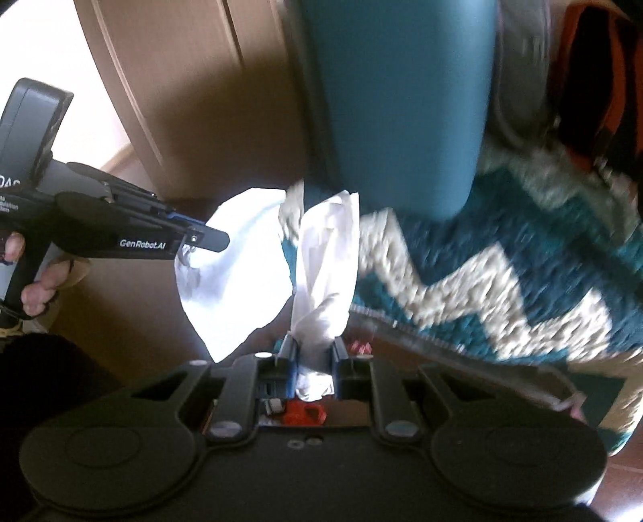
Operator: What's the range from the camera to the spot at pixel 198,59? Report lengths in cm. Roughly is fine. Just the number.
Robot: 67
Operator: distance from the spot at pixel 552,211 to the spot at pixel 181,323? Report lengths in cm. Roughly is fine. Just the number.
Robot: 94
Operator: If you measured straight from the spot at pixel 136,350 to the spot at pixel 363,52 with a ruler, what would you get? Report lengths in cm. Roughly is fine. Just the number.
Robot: 97
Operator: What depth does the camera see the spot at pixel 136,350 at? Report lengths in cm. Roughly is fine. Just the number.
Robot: 82
